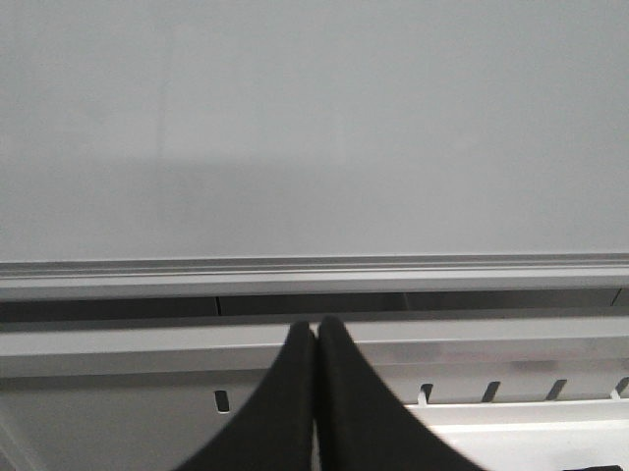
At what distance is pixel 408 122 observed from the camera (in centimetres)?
18.9

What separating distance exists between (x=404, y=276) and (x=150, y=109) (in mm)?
133

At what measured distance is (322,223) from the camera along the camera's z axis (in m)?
0.216

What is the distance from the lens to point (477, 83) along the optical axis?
183 millimetres

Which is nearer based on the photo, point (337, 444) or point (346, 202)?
point (337, 444)

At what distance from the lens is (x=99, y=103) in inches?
7.00

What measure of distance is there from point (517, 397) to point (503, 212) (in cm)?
15.2

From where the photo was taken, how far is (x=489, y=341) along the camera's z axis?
0.264 meters

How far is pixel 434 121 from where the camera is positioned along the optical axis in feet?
0.622

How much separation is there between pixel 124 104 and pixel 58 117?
25 mm

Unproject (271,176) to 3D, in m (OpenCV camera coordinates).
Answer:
(-0.020, -0.021, 0.200)

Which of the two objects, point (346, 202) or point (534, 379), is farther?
point (534, 379)

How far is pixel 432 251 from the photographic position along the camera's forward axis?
227mm

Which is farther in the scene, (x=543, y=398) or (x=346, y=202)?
(x=543, y=398)

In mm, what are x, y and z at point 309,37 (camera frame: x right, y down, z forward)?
(-3, -65, 168)

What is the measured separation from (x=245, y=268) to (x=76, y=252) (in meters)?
0.076

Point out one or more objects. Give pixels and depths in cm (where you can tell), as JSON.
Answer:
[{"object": "slotted grey panel", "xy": [221, 400]}, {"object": "whiteboard", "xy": [314, 129], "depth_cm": 18.8}]

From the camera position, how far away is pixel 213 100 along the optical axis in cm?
17.9
